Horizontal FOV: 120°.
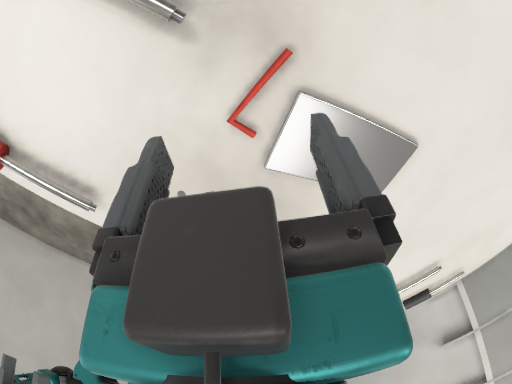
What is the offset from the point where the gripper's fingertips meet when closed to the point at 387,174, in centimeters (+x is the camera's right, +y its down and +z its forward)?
(18.8, 0.9, 14.0)

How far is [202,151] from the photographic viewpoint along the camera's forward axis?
0.871ft

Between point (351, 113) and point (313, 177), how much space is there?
0.09 m

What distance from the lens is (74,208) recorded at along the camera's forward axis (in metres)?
0.32

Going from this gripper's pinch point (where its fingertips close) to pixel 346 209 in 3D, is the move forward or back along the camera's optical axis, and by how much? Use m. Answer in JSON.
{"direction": "back", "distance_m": 0.060}

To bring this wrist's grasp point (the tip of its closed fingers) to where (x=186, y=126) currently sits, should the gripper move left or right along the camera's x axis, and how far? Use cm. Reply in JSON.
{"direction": "left", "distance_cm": 6.0}

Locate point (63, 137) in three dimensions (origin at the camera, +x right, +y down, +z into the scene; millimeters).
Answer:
(-236, -67, 230)

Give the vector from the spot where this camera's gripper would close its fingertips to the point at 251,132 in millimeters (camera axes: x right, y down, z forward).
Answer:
(8, -28, 90)

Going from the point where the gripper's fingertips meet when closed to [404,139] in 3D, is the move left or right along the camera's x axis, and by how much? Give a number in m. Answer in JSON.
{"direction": "right", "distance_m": 0.193}

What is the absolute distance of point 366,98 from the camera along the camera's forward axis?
0.23m

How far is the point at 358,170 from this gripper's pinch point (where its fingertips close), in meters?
0.08

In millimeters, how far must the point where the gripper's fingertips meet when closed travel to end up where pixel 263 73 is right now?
94

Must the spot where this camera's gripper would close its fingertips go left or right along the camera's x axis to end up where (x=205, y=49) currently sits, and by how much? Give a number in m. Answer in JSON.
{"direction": "left", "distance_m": 0.032}

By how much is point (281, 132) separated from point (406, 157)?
17.3cm

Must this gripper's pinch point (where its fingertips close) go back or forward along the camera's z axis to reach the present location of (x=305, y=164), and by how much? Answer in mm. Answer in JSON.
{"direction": "forward", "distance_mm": 122}

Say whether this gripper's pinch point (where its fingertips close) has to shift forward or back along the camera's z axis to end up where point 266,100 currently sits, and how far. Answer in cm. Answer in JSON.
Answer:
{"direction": "forward", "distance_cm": 7.2}

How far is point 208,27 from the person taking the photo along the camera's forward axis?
172 millimetres

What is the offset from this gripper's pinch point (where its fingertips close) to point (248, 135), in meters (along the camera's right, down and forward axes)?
(0.004, -0.025, 0.093)

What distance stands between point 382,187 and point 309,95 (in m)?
0.18

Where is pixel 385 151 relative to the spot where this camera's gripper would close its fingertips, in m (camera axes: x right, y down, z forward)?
(0.170, -0.017, 0.113)
